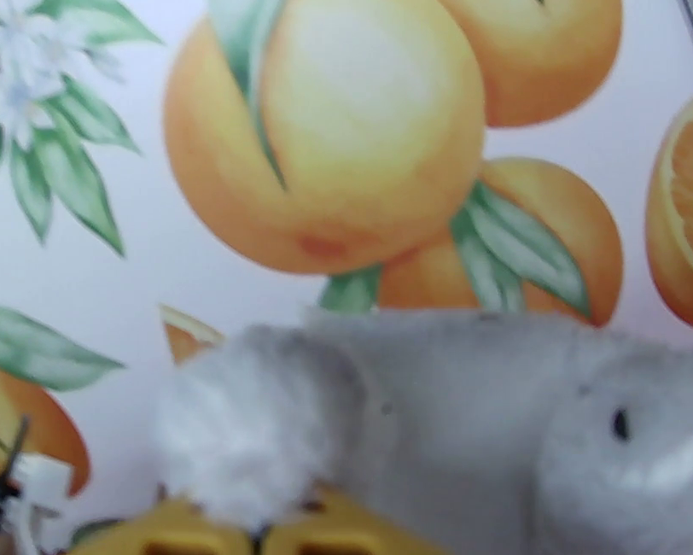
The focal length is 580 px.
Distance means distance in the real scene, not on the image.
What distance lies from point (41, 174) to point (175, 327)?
228mm

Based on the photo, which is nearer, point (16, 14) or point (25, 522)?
point (25, 522)

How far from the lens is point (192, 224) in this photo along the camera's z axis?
22.12 inches

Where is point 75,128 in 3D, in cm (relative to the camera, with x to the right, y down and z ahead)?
(-27.8, -15.2, 52.6)

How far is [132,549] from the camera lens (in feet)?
0.209

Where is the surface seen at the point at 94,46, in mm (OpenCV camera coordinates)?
(-246, -228, 489)

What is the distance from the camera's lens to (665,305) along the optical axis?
0.570 m

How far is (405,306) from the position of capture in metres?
0.585

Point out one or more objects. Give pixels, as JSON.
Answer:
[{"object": "grey plush toy", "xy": [521, 425]}]

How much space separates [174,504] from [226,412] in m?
0.016

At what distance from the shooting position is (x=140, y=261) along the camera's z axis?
1.915 ft

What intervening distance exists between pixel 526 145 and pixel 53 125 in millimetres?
481

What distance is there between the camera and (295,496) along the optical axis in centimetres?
7.9

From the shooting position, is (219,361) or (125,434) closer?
(219,361)

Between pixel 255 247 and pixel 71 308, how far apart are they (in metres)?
0.247

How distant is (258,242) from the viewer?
1.854ft

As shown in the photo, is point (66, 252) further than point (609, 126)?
Yes

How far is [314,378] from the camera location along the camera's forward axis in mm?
86
